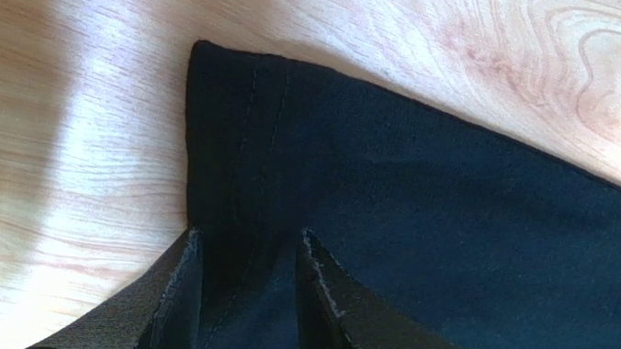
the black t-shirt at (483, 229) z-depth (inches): 6.5
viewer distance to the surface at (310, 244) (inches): 5.3
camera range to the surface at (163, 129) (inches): 5.4
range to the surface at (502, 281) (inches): 6.9
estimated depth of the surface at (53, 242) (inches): 5.8
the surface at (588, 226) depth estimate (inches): 6.7
